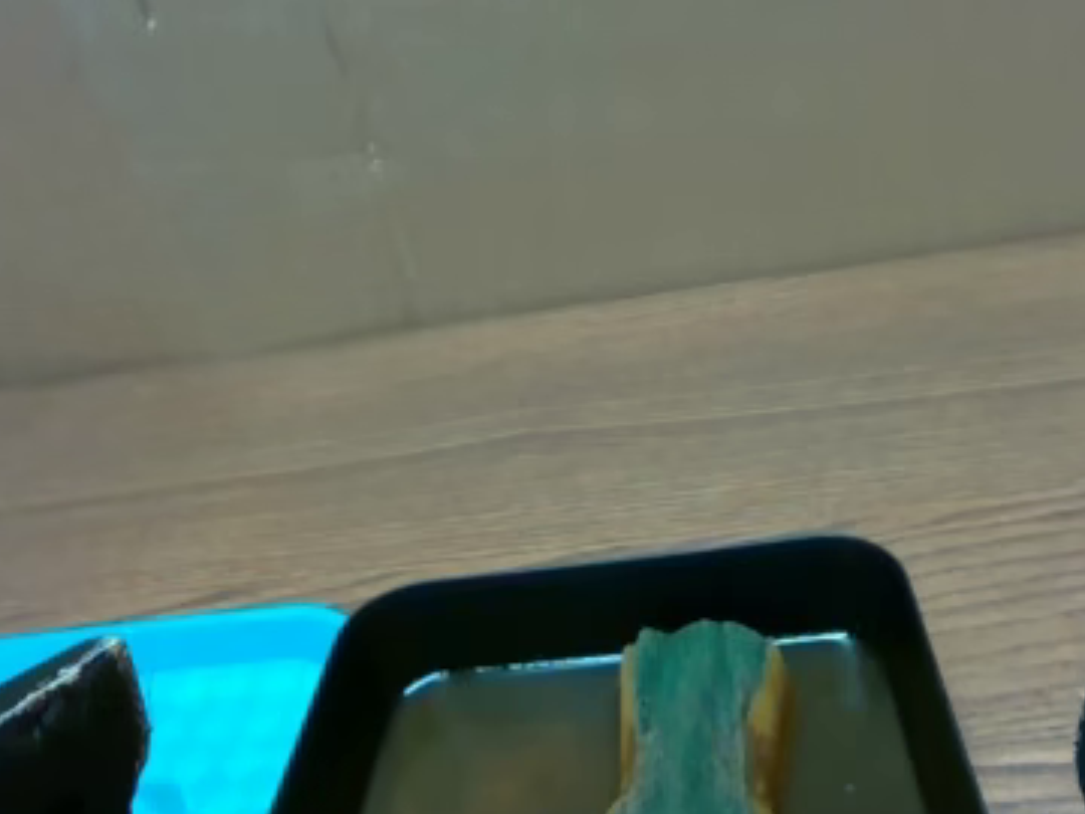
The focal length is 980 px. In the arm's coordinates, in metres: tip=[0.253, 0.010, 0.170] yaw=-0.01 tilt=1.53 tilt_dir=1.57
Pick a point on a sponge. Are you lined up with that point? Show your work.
Sponge: at (688, 731)
Where the gripper would land if it went straight down: below the image
Gap right in the image ≈ -0.004 m
Gap up in the image ≈ 0.129 m
Image right, in the arm's axes = (cos(yaw), sin(yaw)) = (cos(-0.01), sin(-0.01)) = (1.000, -0.010)
Image up, in the arm's axes = (-sin(yaw), cos(yaw)) = (0.010, 1.000)
Move = gap right × image right + gap up × image up = -0.004 × (1.000, -0.010) + 0.129 × (0.010, 1.000) = (-0.003, 0.129) m
New position = tip + move = (0.253, 0.010) + (-0.003, 0.129) = (0.250, 0.139) m
Length of the move = √((-0.003)² + 0.129²) = 0.129 m
Lined up (within 0.02 m)? 0.129 ≥ 0.02, so no
